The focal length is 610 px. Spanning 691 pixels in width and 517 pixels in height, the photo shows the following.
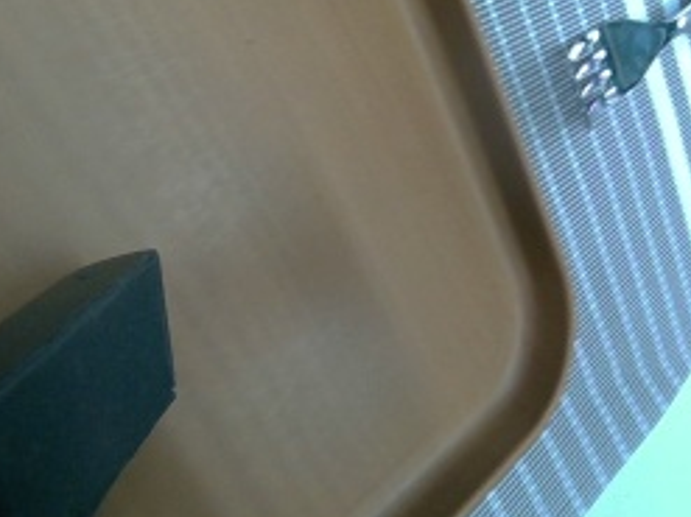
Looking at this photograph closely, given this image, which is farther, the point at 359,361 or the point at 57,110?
the point at 359,361

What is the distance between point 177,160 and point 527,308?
9.8cm

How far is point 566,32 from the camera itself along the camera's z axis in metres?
0.172

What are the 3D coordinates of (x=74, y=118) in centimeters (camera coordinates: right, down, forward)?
(-4.5, -2.3, 10.6)

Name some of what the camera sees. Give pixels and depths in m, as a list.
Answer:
- fork [658,29]: 0.196 m

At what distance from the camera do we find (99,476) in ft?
0.247

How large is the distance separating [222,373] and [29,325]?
5.4 centimetres

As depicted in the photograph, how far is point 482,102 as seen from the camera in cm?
14.3

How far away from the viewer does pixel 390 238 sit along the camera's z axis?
13.9 cm

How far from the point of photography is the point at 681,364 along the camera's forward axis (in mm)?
213

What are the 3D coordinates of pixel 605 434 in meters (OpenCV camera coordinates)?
(0.085, 0.058, 0.191)

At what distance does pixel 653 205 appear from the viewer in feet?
0.654

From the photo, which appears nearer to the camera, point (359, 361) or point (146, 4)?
point (146, 4)

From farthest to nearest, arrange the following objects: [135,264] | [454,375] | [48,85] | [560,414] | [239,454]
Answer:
[560,414], [454,375], [239,454], [48,85], [135,264]

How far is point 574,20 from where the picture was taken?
174 millimetres

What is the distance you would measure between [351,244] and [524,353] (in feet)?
0.204

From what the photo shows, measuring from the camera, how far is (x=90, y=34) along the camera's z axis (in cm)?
10.6

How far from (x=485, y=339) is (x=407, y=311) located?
0.090 feet
